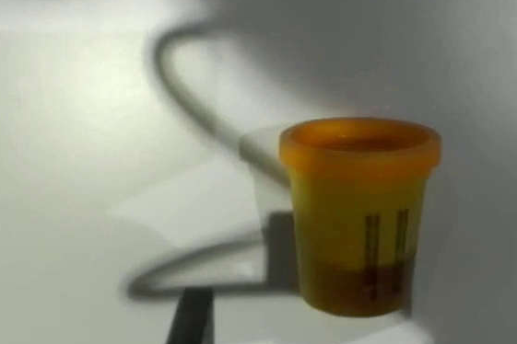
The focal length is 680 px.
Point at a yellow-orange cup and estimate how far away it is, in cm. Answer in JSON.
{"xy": [358, 159], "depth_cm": 20.0}
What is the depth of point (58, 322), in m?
0.26
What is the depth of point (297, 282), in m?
0.25
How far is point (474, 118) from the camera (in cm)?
23.6
